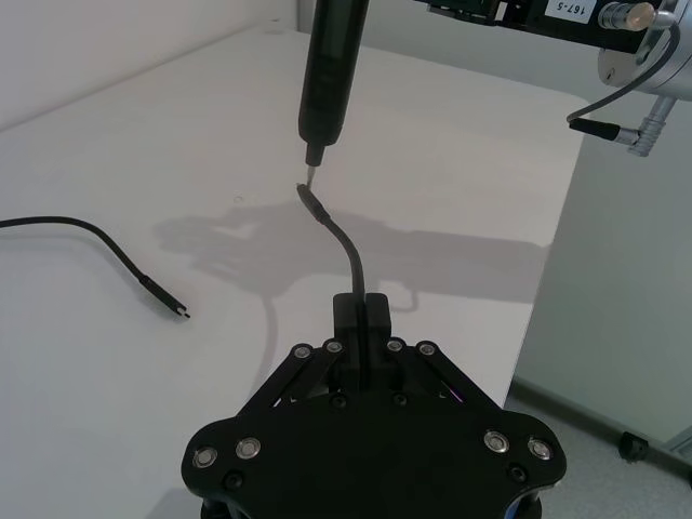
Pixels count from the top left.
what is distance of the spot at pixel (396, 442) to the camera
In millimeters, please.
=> The camera is 101 millimeters from the spot at pixel (396, 442).
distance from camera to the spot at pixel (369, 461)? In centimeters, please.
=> Looks like 10 centimeters.
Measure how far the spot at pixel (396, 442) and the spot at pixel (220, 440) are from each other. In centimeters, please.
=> It comes to 4 centimeters.
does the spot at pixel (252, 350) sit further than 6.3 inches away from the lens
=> Yes.
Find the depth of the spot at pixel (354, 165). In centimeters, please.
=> The depth is 40 centimeters.
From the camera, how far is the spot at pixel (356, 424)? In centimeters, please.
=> The depth is 11 centimeters.
